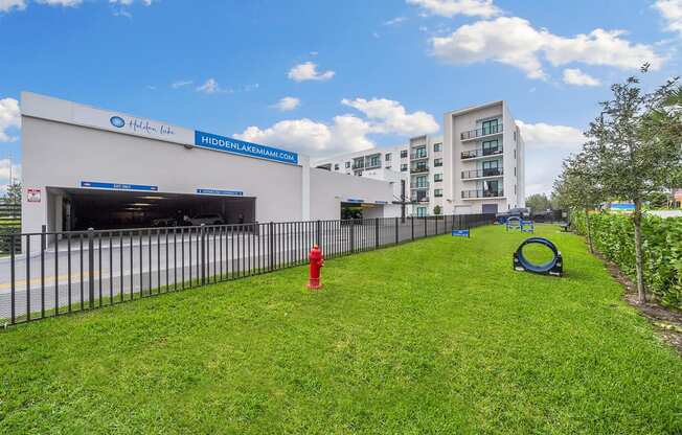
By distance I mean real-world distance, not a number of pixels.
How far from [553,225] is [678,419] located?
35.6m

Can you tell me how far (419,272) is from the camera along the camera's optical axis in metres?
7.64

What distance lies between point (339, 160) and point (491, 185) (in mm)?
32814

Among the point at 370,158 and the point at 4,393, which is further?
the point at 370,158

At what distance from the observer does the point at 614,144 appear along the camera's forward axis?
5621mm

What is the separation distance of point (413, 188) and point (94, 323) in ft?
173

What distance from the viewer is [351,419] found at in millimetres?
2400

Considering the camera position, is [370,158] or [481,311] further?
[370,158]

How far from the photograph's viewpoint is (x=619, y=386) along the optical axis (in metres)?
2.77

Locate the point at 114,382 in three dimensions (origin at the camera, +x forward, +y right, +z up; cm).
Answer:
(289, -218, -159)

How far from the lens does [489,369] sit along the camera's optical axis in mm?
3074

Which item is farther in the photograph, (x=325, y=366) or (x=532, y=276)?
(x=532, y=276)

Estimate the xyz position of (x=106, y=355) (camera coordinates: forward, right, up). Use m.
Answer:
(3.40, -2.66, -1.56)

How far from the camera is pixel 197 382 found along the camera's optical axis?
2.91 m

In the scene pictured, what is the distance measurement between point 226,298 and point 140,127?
1366cm

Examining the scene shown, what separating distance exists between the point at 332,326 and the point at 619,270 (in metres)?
9.10

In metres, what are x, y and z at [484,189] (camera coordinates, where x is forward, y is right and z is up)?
(41.97, 20.12, 3.88)

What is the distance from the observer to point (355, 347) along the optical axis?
3.58 meters

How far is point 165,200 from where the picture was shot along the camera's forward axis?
22297mm

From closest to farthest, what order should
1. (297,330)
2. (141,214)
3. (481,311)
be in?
(297,330) < (481,311) < (141,214)

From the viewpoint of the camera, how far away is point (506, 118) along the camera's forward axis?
1590 inches

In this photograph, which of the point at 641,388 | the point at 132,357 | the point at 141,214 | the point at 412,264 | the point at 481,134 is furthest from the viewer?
the point at 481,134

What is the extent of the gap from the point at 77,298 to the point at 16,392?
11.1 feet
